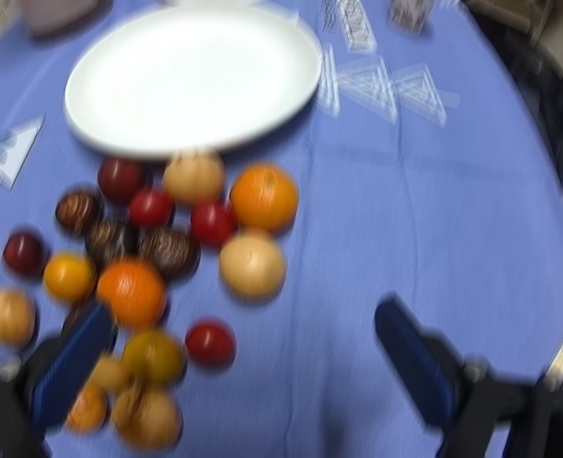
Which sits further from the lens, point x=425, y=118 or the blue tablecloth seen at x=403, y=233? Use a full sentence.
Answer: Comparing point x=425, y=118 and the blue tablecloth seen at x=403, y=233, the more distant object is point x=425, y=118.
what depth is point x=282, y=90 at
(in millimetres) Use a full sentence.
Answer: The image puts point x=282, y=90 at a depth of 281 mm.
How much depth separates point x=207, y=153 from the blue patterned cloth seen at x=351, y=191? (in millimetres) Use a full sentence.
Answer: Subtracting the depth of point x=207, y=153 from that of the blue patterned cloth seen at x=351, y=191 gives 39 mm.
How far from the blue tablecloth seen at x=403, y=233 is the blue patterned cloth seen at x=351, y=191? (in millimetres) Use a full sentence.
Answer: In the real scene, the blue patterned cloth seen at x=351, y=191 and the blue tablecloth seen at x=403, y=233 are separated by 53 mm, point to point.
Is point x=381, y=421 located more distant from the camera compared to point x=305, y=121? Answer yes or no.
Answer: No.
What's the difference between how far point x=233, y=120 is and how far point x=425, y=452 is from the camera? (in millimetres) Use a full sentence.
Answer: In this image, point x=233, y=120 is behind point x=425, y=452 by roughly 95 mm.
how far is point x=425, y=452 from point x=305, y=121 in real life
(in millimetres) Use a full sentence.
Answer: Measured in 3D, the distance from point x=305, y=121 to point x=425, y=452 is 290 mm.
